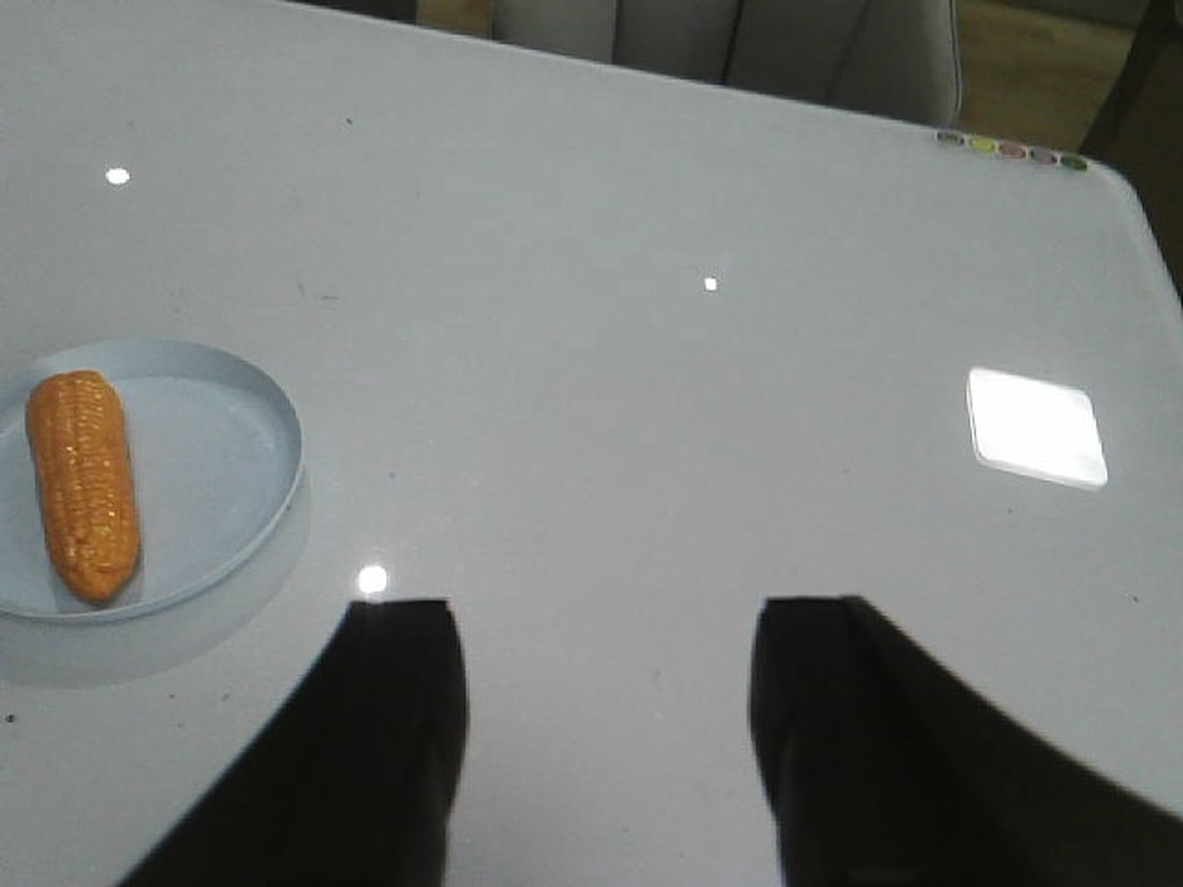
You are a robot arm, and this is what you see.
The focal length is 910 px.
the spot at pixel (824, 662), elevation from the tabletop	0.316 m
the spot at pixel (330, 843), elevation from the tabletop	0.326 m
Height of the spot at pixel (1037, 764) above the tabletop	0.332 m
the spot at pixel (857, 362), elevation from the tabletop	0.000 m
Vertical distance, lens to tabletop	0.406 m
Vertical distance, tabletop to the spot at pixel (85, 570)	0.028 m
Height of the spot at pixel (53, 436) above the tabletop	0.040 m
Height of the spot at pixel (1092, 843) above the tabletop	0.338 m
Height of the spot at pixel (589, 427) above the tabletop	0.000 m
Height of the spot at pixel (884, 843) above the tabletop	0.326 m
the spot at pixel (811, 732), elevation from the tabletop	0.319 m
